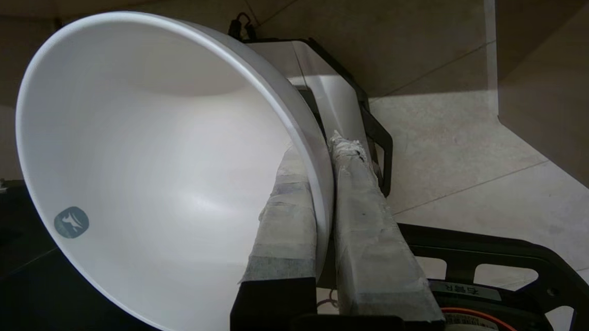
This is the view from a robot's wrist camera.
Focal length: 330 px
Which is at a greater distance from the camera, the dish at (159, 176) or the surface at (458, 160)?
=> surface at (458, 160)
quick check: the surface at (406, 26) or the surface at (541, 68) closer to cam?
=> surface at (541, 68)
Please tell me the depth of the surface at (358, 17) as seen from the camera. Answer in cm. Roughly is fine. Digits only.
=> 85
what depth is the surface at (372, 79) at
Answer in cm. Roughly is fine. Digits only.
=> 89
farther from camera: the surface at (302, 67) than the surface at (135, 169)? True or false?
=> true
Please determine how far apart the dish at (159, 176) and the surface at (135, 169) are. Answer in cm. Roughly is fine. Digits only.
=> 1
